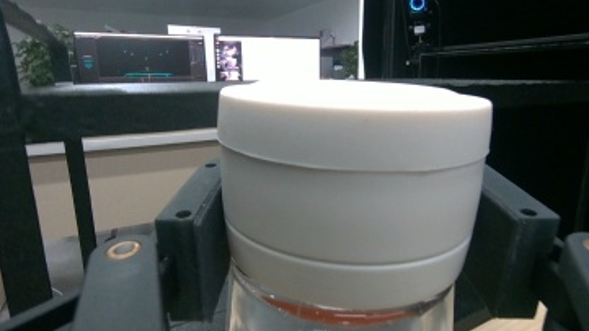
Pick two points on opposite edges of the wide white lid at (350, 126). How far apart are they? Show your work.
Physical size: about 5.1 cm
Edges: (219, 126), (490, 126)
Size in the image = 490 - 219 = 271 px
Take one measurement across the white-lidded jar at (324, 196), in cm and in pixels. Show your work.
Physical size: about 5.1 cm
Edges: (224, 196), (478, 196)
Size in the image = 478 - 224 = 254 px
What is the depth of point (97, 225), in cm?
135.9
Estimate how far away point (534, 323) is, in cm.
46.9
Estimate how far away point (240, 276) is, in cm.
7.4
